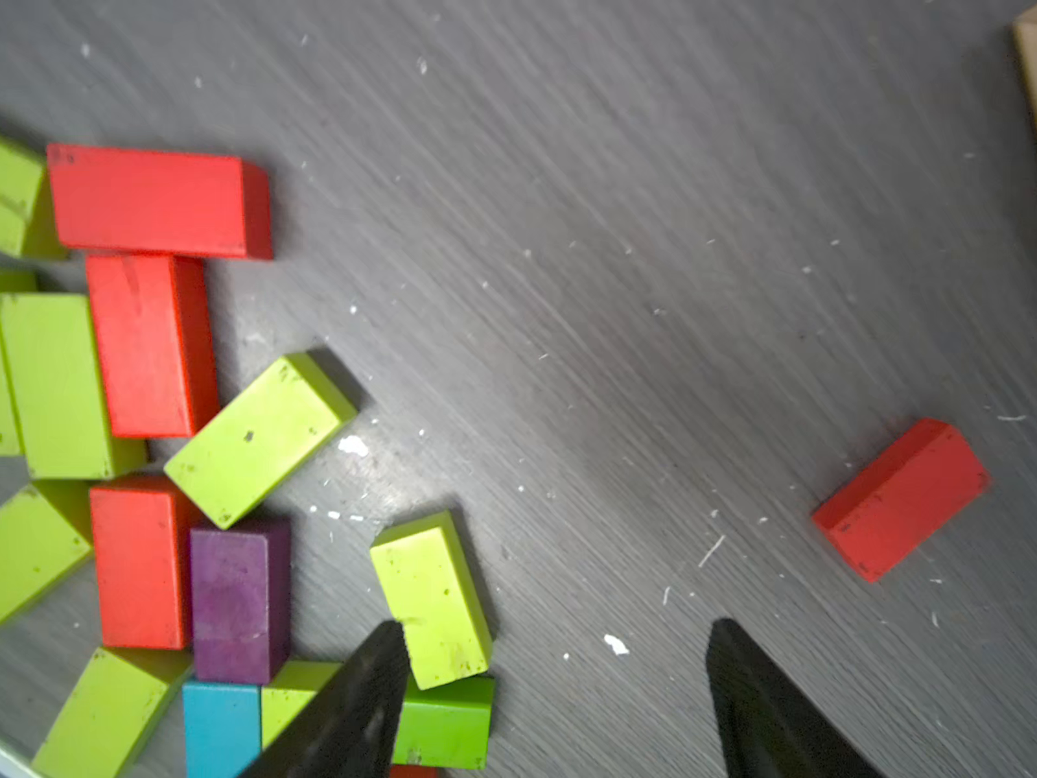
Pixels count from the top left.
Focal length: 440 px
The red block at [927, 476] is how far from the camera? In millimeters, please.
~168 millimeters
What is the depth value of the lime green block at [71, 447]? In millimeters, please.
~155 millimeters
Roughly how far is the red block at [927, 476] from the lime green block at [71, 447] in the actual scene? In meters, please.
~0.317 meters
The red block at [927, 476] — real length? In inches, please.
~2.4 inches
